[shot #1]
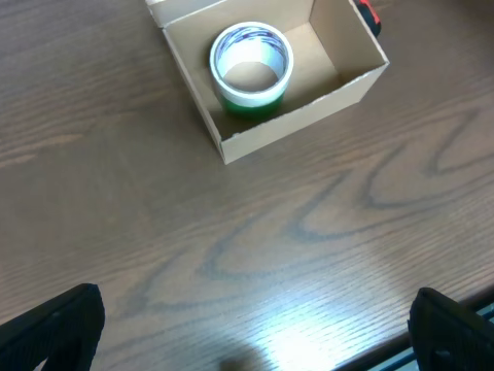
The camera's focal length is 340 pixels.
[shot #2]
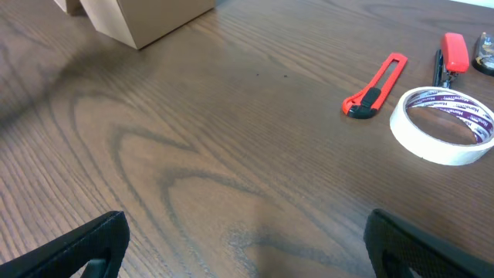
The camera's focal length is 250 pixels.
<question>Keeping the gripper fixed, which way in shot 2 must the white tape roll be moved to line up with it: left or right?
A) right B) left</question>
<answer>B)</answer>
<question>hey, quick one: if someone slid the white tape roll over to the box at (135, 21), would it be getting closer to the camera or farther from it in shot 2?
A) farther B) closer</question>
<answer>A)</answer>
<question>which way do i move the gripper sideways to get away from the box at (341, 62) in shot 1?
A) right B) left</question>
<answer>B)</answer>
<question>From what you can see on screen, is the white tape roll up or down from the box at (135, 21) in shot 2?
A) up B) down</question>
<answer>B)</answer>
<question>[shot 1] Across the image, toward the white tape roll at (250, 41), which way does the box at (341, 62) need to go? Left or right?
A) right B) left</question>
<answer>B)</answer>
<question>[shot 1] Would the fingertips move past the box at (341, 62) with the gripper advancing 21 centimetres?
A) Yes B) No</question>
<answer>B)</answer>
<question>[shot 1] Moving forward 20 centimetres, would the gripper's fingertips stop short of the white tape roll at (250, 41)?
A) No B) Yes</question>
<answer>B)</answer>
